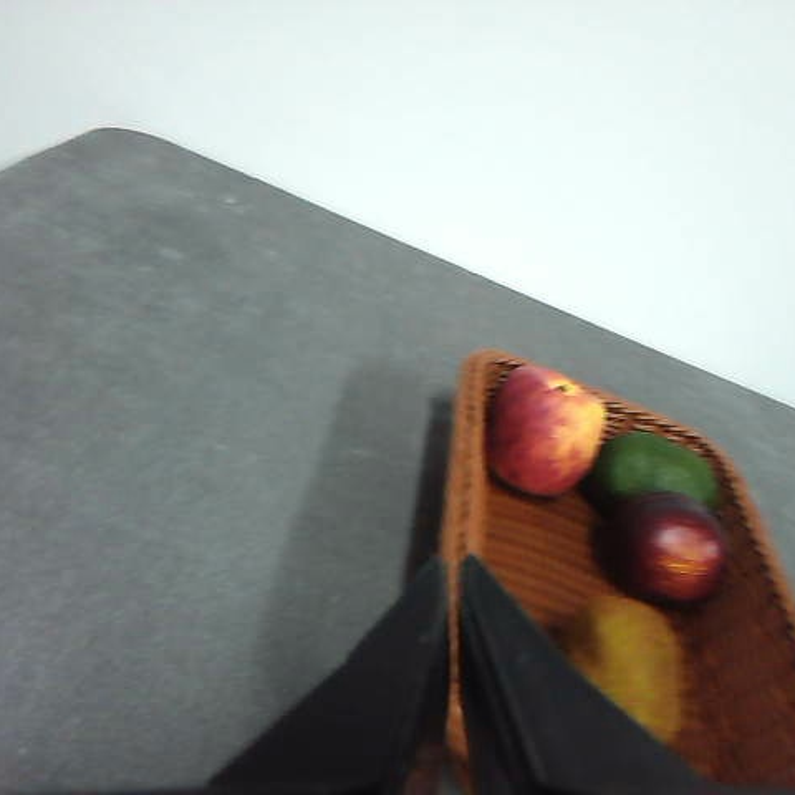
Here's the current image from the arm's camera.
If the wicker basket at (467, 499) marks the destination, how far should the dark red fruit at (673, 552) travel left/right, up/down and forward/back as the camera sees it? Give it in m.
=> left 0.108 / up 0.034 / back 0.044
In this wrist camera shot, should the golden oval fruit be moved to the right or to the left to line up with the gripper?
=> left
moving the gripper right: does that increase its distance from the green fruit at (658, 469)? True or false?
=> False.
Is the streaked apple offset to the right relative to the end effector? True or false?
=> True.
